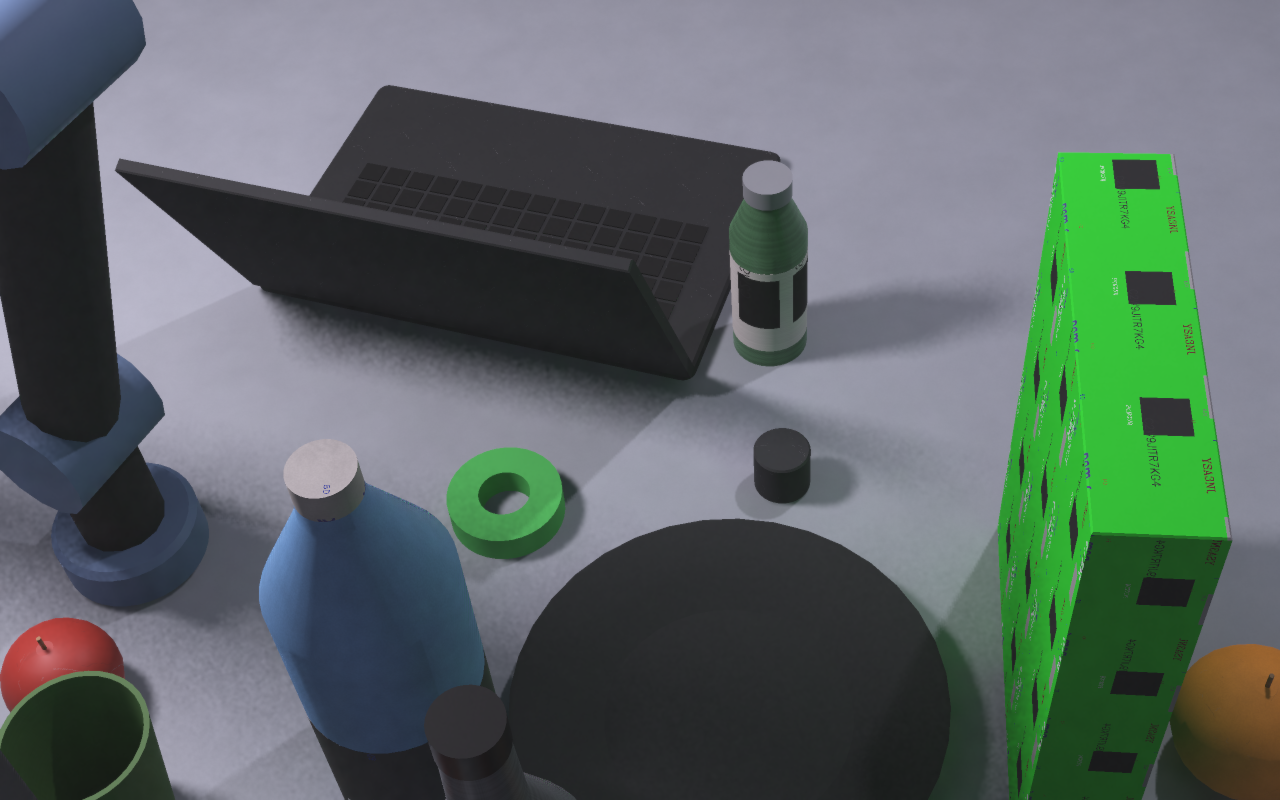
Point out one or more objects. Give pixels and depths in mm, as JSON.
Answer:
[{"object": "plate", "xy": [731, 674], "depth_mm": 949}]

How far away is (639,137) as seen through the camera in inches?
48.55

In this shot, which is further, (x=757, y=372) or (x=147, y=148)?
(x=147, y=148)

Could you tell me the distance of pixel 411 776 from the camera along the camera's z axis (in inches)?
30.76

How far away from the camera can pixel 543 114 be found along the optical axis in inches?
49.49

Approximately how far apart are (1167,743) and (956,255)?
1.250ft

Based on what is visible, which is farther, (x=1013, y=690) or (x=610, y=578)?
(x=610, y=578)

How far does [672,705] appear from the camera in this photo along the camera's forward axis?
939 millimetres

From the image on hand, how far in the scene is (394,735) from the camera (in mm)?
751

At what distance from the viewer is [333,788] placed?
925mm

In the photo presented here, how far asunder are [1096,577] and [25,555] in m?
0.679

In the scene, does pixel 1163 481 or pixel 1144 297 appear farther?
pixel 1144 297

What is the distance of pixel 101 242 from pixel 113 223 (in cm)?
46.4

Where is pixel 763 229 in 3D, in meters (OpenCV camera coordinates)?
(0.075, -0.103, 1.013)

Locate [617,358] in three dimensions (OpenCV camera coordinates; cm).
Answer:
(-1.5, -2.7, 108.9)

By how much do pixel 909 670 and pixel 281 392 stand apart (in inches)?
17.97

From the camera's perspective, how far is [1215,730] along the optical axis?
84.3 centimetres

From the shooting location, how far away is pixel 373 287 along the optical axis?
1.084m
